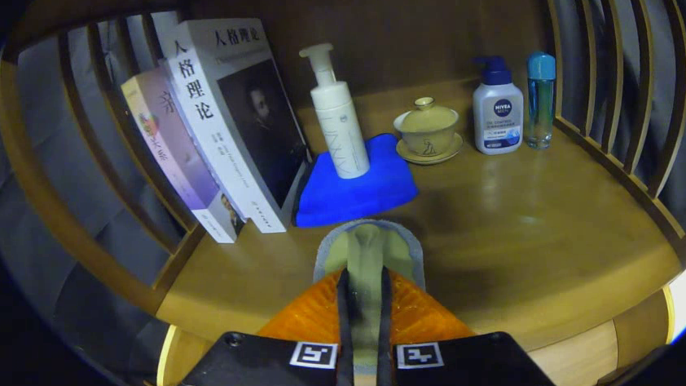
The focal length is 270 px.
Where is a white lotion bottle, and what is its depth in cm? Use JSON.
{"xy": [333, 104], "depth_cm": 28.3}
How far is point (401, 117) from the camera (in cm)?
34.9
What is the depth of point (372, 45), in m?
0.33
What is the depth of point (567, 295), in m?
0.14
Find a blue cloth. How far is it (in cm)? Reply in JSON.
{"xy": [340, 199], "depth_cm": 28.7}
